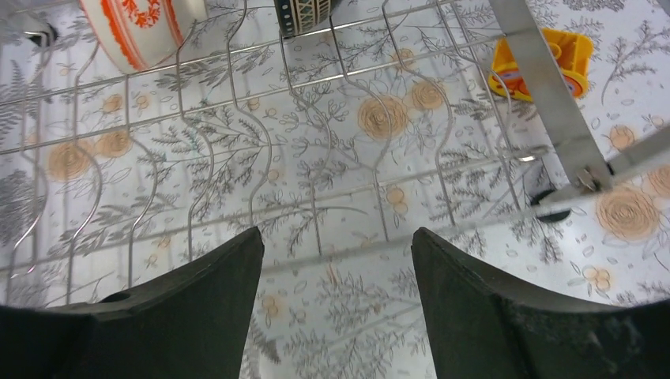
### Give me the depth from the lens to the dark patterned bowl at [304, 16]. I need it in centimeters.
24.4 cm

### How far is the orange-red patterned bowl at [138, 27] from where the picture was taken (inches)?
7.7 in

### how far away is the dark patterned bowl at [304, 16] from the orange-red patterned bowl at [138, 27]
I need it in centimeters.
10.8 cm

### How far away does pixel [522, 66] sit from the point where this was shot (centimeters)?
21.0 cm

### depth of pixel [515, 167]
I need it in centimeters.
24.7 cm

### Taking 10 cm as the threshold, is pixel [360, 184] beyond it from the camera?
Yep

